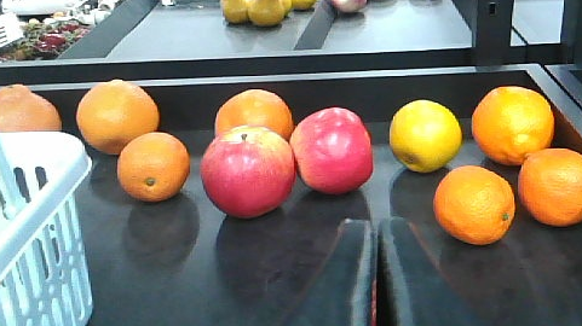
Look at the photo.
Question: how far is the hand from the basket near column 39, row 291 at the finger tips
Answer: Around 36.8 centimetres.

